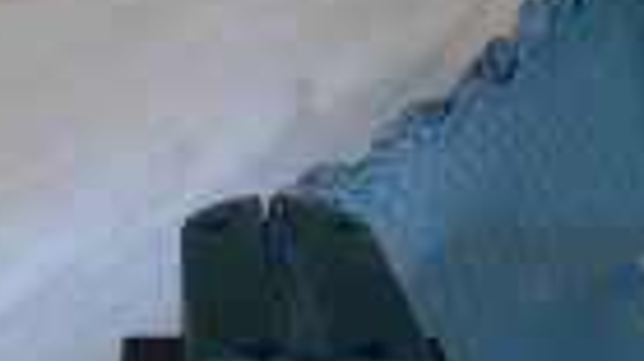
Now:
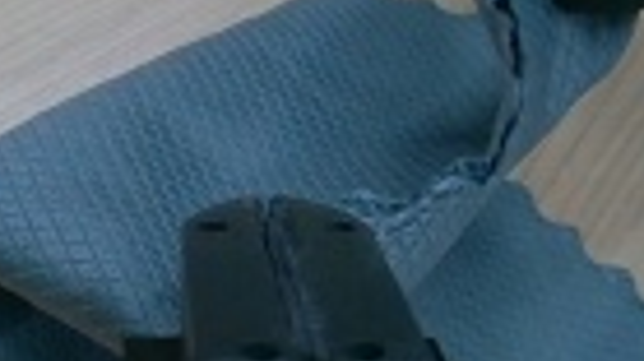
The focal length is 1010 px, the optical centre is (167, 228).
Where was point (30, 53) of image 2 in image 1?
out of view
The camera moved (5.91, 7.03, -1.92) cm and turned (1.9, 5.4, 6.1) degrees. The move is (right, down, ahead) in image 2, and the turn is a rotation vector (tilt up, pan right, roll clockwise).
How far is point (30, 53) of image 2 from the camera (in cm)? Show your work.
Same point in image 1: out of view, so can't triangulate
Depth ≈ 21.3 cm
